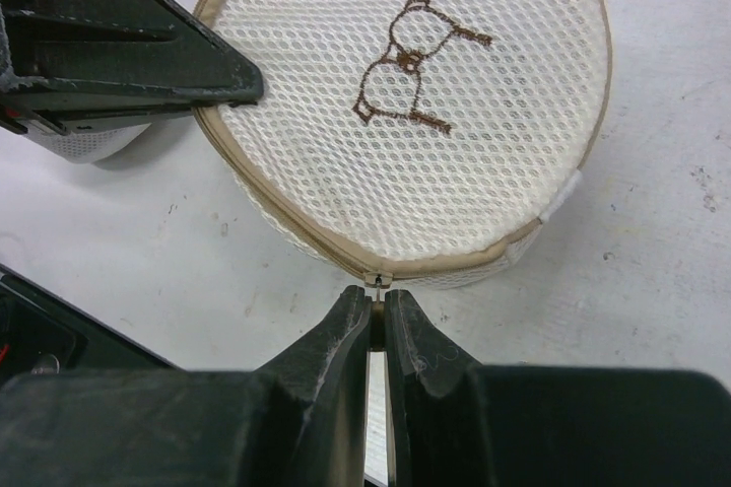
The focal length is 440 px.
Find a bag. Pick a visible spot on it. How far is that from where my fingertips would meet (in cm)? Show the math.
Where the fingertips would meet: pixel (376, 297), depth ≈ 14.9 cm
Bag: pixel (405, 152), depth ≈ 16.3 cm
Forward = object depth - fingertip depth = 16.3 - 14.9 = 1.4 cm
Right of the fingertips ≈ 1.0 cm
Down from the fingertips ≈ -5.2 cm
Straight-line distance = √(forward² + right² + down²) = √(1.4² + 1.0² + (-5.2)²) = 5.5 cm
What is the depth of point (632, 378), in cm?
3.4
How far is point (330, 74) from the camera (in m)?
0.172
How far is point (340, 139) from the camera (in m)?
0.168
